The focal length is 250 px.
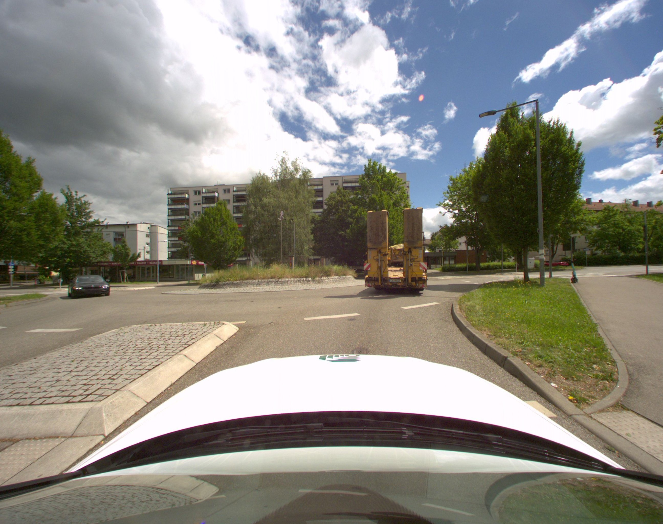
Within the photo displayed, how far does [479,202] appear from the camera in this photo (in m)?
14.9

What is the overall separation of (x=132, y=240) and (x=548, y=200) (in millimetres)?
100846

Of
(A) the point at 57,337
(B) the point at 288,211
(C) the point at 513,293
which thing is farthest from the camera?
(B) the point at 288,211

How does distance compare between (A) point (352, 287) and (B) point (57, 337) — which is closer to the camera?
(B) point (57, 337)

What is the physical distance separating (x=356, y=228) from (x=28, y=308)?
2682 centimetres

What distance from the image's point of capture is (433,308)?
718 centimetres

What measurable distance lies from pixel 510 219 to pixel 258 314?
13.4 meters

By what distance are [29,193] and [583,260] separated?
7274cm

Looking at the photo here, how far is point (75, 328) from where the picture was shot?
618cm

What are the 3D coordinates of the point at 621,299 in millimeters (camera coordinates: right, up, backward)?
(8462, -1144, -7355)

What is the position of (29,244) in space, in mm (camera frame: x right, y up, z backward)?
(-16772, 878, -13559)

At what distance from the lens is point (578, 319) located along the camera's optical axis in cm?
502

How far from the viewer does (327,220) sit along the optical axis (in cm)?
3673

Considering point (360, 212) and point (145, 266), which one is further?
point (145, 266)

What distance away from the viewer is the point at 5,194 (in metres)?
12.9

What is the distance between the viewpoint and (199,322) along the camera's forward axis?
5495 millimetres

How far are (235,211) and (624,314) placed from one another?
68.4m

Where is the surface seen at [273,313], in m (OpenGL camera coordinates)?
(-1.80, -1.51, -7.10)

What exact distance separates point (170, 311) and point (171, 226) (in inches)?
2762

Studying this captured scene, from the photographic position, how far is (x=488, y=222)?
1483 cm

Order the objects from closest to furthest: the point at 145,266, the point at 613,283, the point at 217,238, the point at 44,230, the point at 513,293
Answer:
1. the point at 513,293
2. the point at 613,283
3. the point at 44,230
4. the point at 217,238
5. the point at 145,266

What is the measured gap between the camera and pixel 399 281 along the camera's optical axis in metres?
10.3
